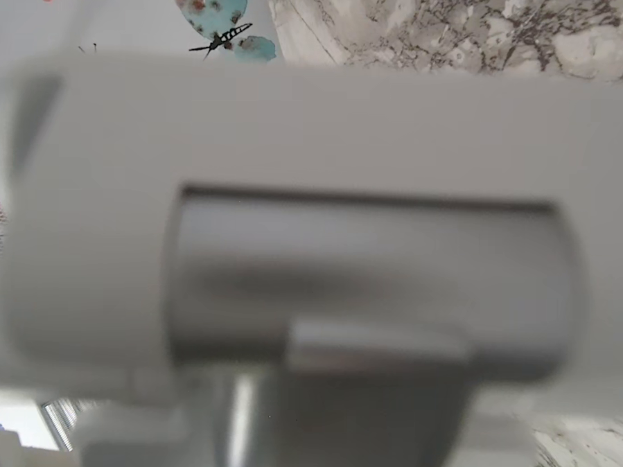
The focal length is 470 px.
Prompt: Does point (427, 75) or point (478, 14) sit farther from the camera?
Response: point (478, 14)

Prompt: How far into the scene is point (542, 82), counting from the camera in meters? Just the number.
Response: 0.043

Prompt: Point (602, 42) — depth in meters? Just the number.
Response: 0.224

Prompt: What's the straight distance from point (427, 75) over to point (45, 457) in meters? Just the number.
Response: 0.151

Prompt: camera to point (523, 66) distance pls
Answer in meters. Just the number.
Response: 0.266

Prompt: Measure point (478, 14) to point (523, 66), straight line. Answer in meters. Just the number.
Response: 0.042

